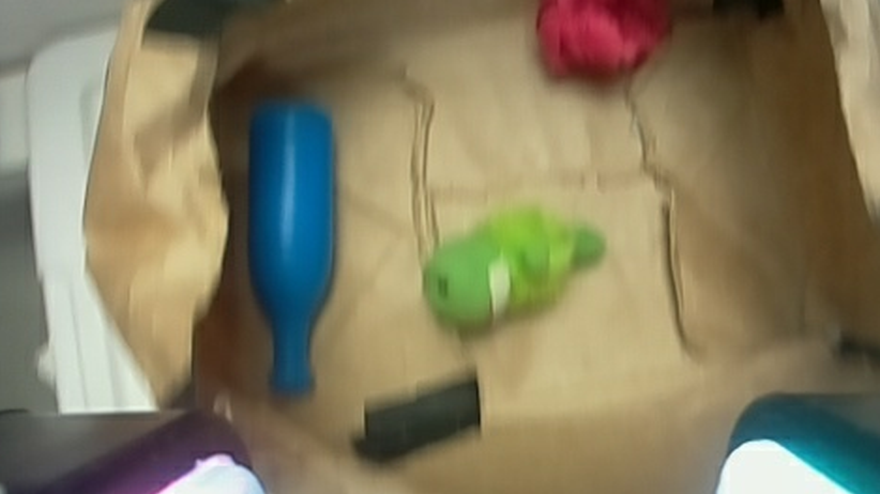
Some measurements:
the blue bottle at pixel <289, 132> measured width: 33 mm
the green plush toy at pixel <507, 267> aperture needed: 39 mm
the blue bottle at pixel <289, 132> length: 118 mm
